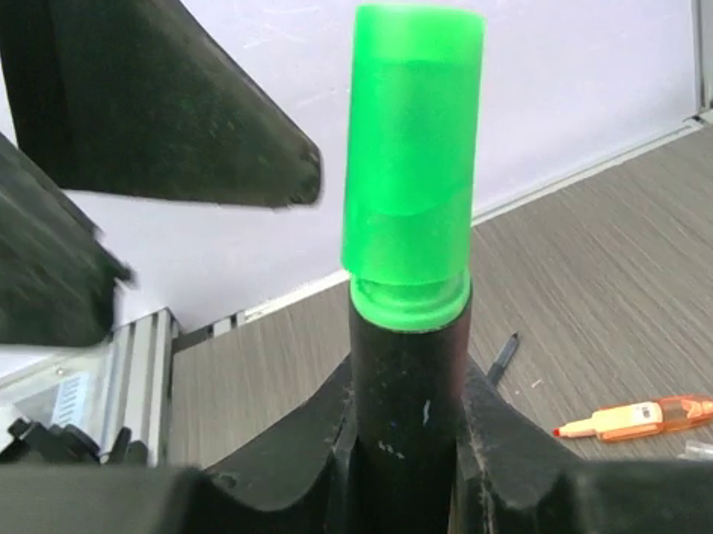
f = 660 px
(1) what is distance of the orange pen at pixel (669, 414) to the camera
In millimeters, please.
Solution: 470 millimeters.
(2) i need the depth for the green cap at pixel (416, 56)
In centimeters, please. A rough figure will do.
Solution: 7 centimeters.
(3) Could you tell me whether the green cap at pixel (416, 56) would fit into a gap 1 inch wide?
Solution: Yes.
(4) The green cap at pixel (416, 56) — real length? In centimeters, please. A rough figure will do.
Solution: 4 centimeters.
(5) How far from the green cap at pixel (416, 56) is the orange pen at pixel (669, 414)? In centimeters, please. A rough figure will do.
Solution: 46 centimeters.
